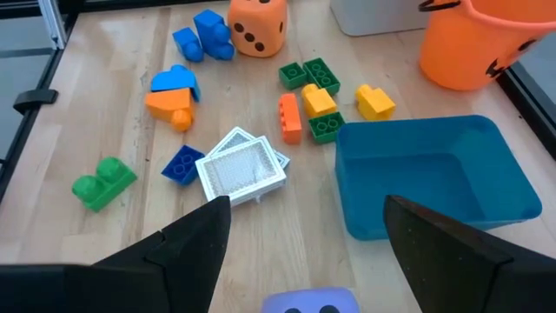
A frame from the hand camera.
distance from camera to the spot at column 86, row 174 (cm): 36.9
the spot at column 234, row 235 distance to camera (cm): 32.5
the spot at column 49, row 184 observed depth (cm): 36.2
sensor-to-spot at column 410, row 203 distance (cm): 9.4
the spot at column 402, row 138 camera depth (cm): 34.8
the spot at column 7, row 261 observed depth (cm): 31.4
distance camera to the spot at column 489, row 203 (cm): 32.2
